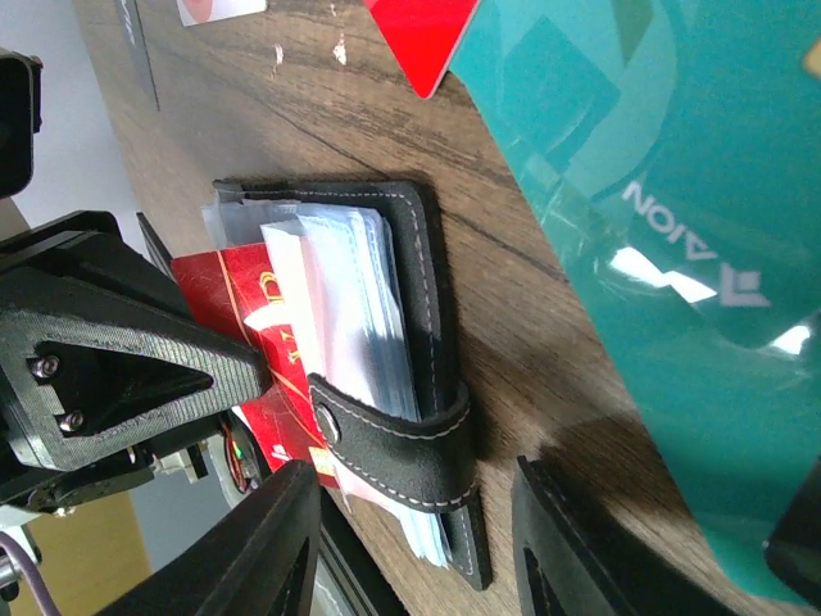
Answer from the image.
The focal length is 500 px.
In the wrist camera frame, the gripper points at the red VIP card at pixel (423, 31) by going up.
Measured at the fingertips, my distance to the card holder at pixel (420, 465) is 5mm.
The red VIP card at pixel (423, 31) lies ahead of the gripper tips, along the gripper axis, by 17mm.
